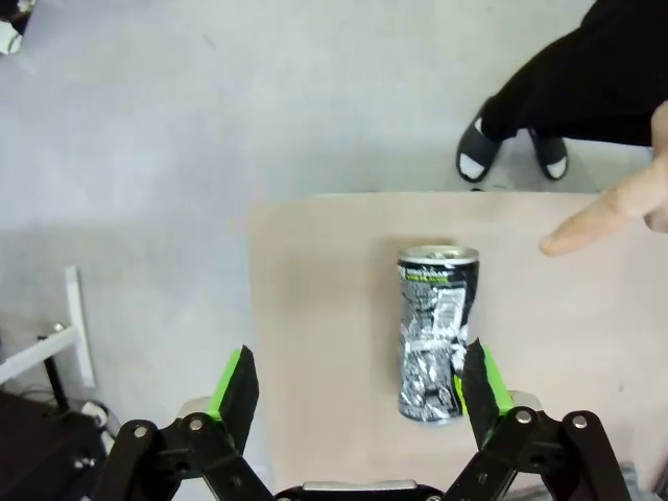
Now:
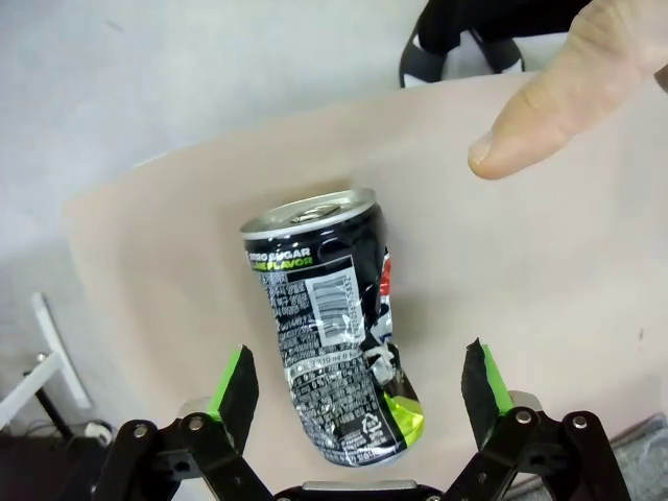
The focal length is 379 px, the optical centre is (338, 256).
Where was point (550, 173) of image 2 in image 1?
[574, 260]
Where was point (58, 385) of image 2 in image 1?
[68, 358]
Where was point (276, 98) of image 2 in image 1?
[345, 149]
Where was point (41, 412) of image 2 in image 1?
[43, 378]
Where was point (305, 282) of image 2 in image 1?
[438, 291]
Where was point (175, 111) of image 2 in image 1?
[252, 137]
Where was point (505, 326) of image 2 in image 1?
[528, 356]
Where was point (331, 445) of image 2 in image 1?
[417, 403]
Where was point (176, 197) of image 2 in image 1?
[344, 224]
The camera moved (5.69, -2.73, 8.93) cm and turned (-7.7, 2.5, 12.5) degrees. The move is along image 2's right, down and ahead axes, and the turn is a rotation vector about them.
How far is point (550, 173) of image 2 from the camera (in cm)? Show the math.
In image 1: (574, 260)
Lens distortion: too large to triangulate
Depth by eye ≈ 16.0 cm
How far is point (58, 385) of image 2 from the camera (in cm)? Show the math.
In image 1: (68, 358)
Lens distortion: too large to triangulate
Depth by eye ≈ 114.4 cm
